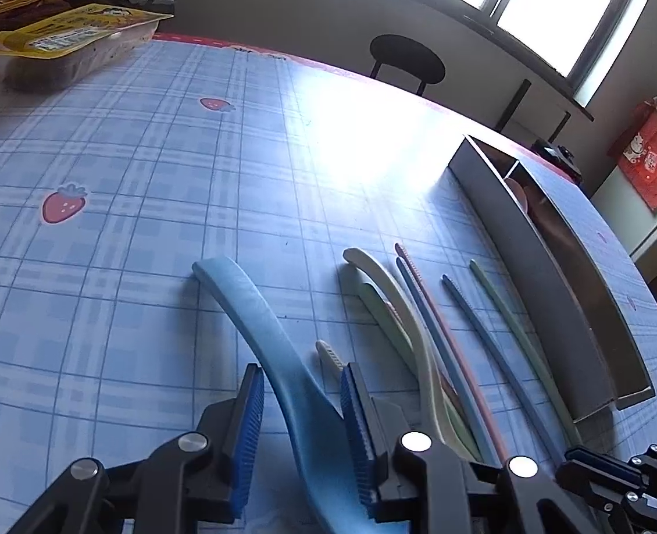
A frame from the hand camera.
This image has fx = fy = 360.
* **depth reading for the point at column 104, row 477:** 5.7 centimetres
* **the point at column 326, row 325 z-depth:** 15.8 centimetres
* **depth of the point at column 227, row 460:** 6.8 centimetres
* **real distance the point at column 211, row 149 to the point at column 110, row 89:** 12.8 centimetres
* **estimated depth of the point at column 135, row 60:** 28.4 centimetres
* **line length the point at column 227, row 460 to the point at column 199, row 484:** 0.9 centimetres
